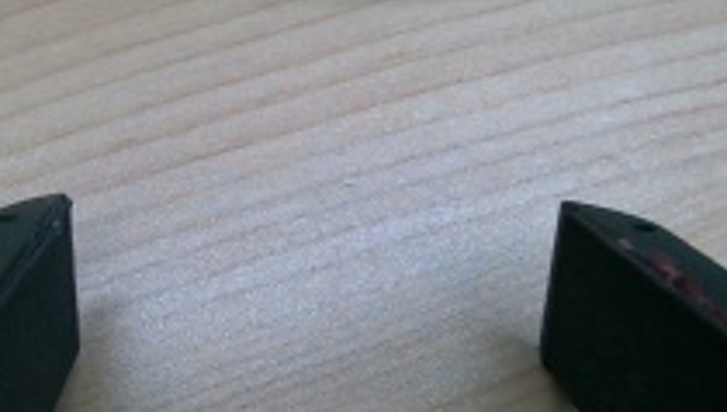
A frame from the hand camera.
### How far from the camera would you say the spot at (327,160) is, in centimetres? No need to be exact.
About 13cm from the camera.

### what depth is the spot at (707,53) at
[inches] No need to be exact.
I'd estimate 6in.

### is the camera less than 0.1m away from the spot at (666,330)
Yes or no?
Yes

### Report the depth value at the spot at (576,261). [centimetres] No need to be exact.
It's about 9cm away.

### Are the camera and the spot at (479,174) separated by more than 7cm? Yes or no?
Yes

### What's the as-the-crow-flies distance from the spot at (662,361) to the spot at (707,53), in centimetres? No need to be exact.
approx 9cm

